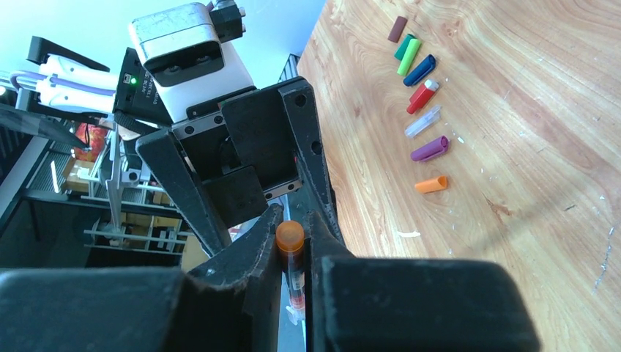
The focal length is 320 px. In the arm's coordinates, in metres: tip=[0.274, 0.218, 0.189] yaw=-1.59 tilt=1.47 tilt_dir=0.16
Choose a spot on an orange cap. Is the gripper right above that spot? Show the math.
Orange cap: pixel (290, 231)
Where the gripper would land: (515, 253)
Error right in the picture ≈ 0.029 m, ignoring height (the point only appears left of the landing spot because of the viewpoint)
Error up in the picture ≈ -0.020 m, ignoring height (the point only appears above the landing spot because of the viewpoint)
Picture right, in the arm's axes = (cos(yaw), sin(yaw)) = (cos(-1.59), sin(-1.59)) = (-0.019, -1.000)
Picture up, in the arm's axes = (-sin(yaw), cos(yaw)) = (1.000, -0.019)
Move = error right · picture right + error up · picture up = 0.029 · (-0.019, -1.000) + (-0.020) · (1.000, -0.019) = (-0.021, -0.029) m
Goal = tip + move = (0.274, 0.218) + (-0.021, -0.029) = (0.253, 0.189) m
Length of the move = √((-0.021)² + (-0.029)²) = 0.036 m
Lined up (within 0.02 m)? 0.036 ≥ 0.02, so no
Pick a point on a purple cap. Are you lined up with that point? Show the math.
Purple cap: pixel (434, 148)
Where the gripper would land: (515, 253)
Error right in the picture ≈ -0.040 m
Error up in the picture ≈ 0.108 m
Picture right, in the arm's axes = (cos(yaw), sin(yaw)) = (cos(-1.59), sin(-1.59)) = (-0.019, -1.000)
Picture up, in the arm's axes = (-sin(yaw), cos(yaw)) = (1.000, -0.019)
Move = error right · picture right + error up · picture up = -0.040 · (-0.019, -1.000) + 0.108 · (1.000, -0.019) = (0.109, 0.038) m
Goal = tip + move = (0.274, 0.218) + (0.109, 0.038) = (0.383, 0.256) m
Length of the move = √(0.109² + 0.038²) = 0.115 m
Lined up (within 0.02 m)? 0.115 ≥ 0.02, so no
